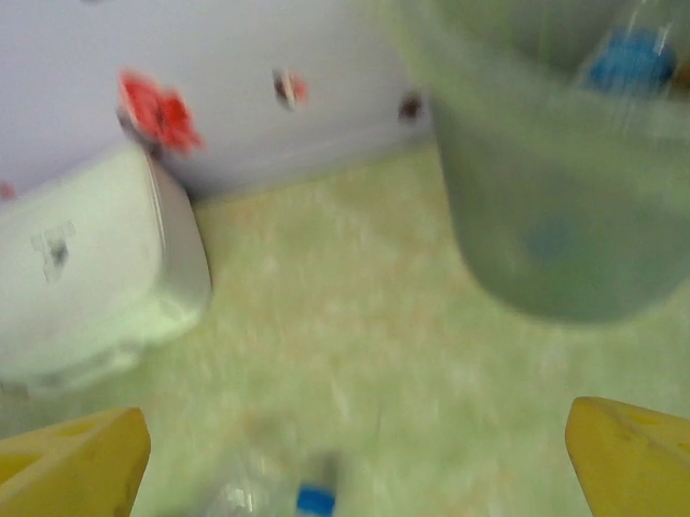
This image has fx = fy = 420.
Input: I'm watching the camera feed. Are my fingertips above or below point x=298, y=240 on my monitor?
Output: below
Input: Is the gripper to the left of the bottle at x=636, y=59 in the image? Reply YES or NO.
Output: YES
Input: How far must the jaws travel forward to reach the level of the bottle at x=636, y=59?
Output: about 0.250 m
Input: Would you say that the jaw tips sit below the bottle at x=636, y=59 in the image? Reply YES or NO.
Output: YES
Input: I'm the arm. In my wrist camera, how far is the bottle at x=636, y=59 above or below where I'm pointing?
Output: 0.077 m up
